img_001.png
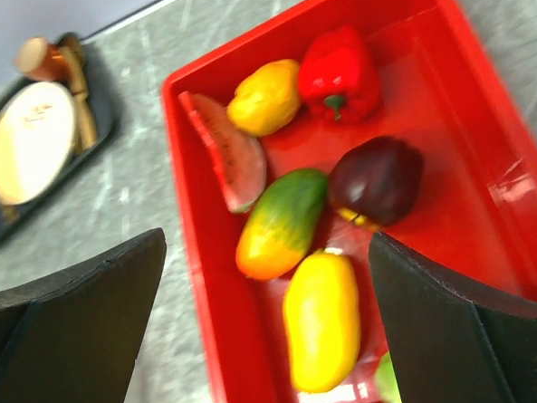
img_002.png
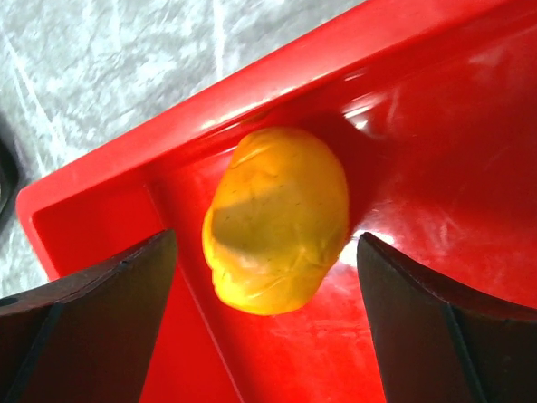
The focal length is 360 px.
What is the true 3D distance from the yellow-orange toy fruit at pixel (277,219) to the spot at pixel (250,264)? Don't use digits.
two centimetres

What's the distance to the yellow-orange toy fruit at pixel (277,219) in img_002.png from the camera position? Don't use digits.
fourteen centimetres

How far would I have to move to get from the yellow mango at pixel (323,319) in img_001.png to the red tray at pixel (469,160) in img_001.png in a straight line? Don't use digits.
nineteen centimetres

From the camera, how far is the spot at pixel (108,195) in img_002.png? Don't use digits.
twenty-two centimetres

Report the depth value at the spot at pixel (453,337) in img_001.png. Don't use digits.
eight centimetres

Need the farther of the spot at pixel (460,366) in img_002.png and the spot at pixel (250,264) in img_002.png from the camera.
the spot at pixel (250,264) in img_002.png

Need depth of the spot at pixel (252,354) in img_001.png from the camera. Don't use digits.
thirty-four centimetres

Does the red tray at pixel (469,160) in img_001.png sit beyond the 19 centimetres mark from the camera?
yes

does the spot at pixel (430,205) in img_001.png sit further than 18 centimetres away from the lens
yes

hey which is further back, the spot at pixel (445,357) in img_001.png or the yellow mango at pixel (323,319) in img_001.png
the yellow mango at pixel (323,319) in img_001.png

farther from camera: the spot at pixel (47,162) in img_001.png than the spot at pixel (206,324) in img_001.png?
yes

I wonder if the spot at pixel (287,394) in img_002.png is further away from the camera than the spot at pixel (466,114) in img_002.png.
yes

